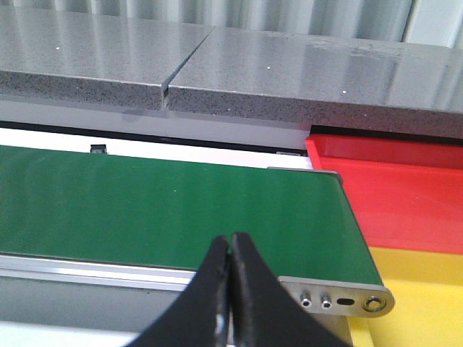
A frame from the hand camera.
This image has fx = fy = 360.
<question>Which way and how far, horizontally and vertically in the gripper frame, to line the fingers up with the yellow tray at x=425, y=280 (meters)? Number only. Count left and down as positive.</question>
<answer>(-0.181, 0.151)</answer>
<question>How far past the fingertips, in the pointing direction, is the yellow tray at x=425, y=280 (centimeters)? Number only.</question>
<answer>18.4</answer>
